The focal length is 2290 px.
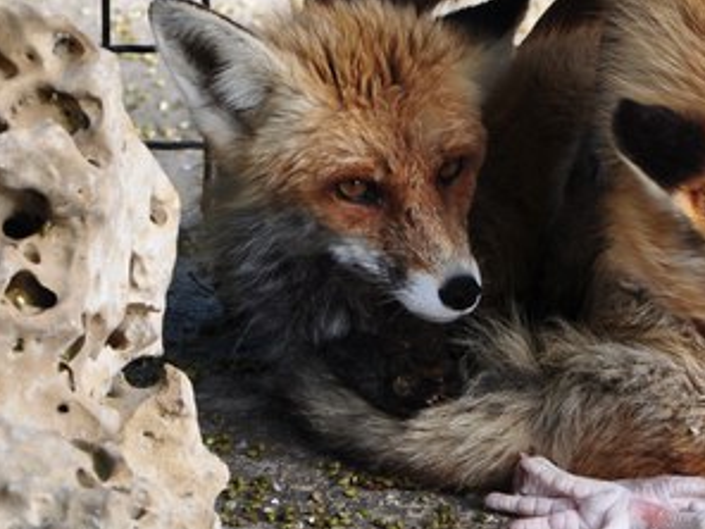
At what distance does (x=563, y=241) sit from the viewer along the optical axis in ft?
14.0

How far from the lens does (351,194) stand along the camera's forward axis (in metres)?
4.10

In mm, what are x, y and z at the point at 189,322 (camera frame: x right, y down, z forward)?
(-342, 122, 4852)

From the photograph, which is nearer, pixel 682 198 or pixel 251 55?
pixel 682 198

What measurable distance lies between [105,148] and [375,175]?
2.79ft

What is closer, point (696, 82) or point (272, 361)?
point (696, 82)

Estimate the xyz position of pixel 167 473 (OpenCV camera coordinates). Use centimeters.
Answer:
(-26, 30, 330)

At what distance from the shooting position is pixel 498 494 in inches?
157

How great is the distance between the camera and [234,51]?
13.6 ft

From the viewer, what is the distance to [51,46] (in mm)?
3299

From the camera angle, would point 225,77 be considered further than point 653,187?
Yes

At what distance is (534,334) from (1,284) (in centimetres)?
129

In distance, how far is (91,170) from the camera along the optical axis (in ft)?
10.6

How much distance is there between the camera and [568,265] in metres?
4.24

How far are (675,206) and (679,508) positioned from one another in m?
0.62

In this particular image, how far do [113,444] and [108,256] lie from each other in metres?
0.34

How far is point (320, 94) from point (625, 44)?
62cm

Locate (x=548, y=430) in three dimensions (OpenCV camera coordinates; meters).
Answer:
(0.34, 0.29, 4.00)

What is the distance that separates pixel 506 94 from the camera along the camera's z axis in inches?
176

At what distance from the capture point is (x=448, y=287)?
398cm

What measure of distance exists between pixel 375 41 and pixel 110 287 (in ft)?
3.47
